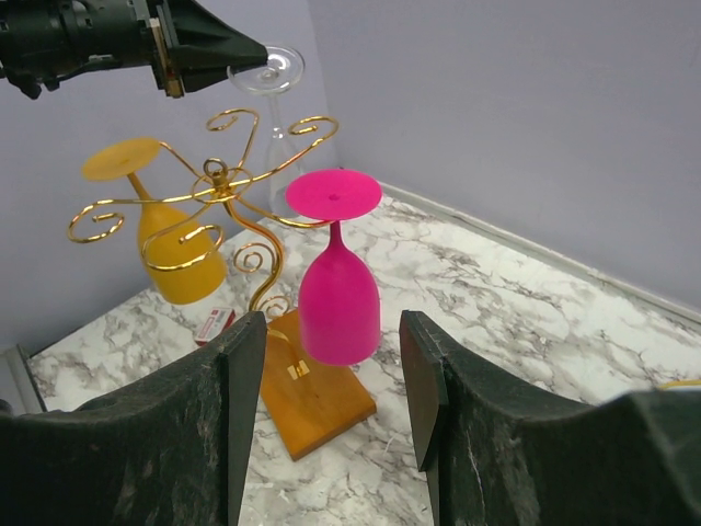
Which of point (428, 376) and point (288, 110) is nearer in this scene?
point (428, 376)

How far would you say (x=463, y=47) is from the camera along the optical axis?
2.140 feet

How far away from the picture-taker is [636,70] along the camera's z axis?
1.658 ft

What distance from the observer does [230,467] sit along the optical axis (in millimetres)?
101

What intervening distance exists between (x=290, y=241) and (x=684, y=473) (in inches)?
32.66

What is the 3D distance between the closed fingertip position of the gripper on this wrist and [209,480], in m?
0.071

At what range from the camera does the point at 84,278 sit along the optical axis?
0.755 meters

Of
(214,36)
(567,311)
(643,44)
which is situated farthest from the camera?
(567,311)

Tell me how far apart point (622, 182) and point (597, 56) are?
171 mm

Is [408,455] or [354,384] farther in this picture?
[354,384]

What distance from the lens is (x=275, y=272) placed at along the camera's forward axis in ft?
1.556

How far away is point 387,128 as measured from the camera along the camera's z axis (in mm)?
873

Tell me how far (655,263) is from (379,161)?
55.1 centimetres

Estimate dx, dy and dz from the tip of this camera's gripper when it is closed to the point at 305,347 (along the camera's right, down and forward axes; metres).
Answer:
(-0.039, 0.062, 0.269)

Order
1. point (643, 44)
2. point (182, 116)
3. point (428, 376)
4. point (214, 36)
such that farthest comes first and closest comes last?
point (182, 116), point (643, 44), point (214, 36), point (428, 376)

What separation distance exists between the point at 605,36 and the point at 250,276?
0.631m

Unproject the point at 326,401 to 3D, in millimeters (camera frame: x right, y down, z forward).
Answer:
(-33, 174, 550)

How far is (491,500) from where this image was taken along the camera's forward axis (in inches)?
2.60

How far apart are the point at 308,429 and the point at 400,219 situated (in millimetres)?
461

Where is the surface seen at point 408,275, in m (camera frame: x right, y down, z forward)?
(0.094, 0.018, 0.730)

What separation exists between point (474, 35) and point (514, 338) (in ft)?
1.457

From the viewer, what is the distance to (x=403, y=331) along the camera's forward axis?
0.449 ft

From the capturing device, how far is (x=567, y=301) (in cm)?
64.3

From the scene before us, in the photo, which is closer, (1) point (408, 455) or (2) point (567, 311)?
(1) point (408, 455)

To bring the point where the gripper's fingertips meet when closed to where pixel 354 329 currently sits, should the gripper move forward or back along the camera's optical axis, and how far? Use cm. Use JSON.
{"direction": "forward", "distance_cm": 24.1}

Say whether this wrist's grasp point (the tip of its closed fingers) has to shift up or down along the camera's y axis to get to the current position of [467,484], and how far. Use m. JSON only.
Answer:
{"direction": "down", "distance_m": 0.018}

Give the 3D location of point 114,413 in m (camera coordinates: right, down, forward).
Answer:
(-0.036, 0.022, 0.065)
